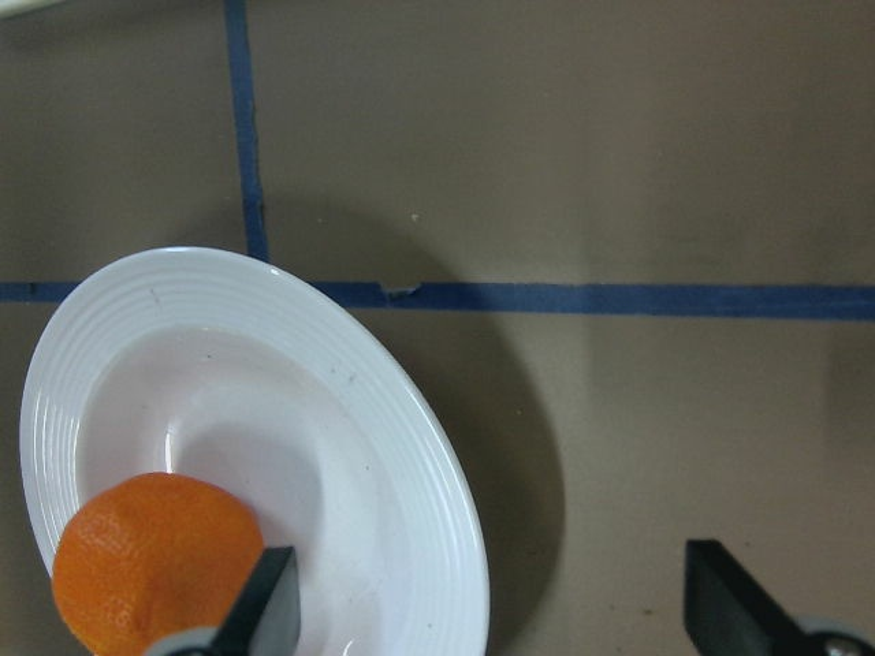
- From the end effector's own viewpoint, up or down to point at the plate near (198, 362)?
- up
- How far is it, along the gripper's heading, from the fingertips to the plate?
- ~0.101 metres
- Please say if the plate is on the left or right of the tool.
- left
